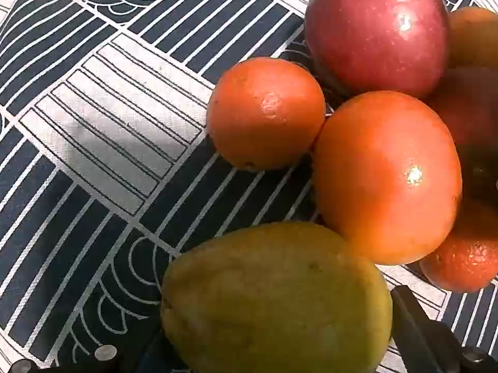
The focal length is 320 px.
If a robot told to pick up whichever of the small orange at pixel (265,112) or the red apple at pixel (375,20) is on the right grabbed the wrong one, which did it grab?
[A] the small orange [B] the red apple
[A]
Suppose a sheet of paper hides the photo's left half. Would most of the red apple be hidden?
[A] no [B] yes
[A]
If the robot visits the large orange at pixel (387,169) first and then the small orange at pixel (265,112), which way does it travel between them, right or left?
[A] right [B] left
[B]
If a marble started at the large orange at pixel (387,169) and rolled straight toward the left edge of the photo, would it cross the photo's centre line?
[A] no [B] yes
[B]
